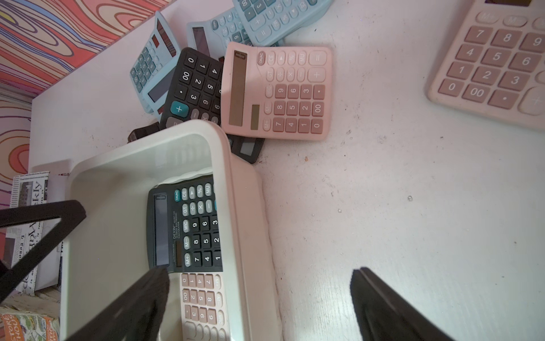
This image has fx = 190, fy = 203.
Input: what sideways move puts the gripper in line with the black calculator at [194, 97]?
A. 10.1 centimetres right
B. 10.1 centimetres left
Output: B
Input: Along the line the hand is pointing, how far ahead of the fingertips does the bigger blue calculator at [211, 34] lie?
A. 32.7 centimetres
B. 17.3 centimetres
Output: A
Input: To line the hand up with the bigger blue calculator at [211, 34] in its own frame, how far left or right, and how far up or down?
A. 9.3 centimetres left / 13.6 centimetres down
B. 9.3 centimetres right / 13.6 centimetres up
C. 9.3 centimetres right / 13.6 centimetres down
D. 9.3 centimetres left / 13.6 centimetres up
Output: D
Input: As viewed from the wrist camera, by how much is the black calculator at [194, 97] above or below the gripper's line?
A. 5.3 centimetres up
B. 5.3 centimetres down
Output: A
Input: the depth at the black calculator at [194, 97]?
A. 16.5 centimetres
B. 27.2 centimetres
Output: B
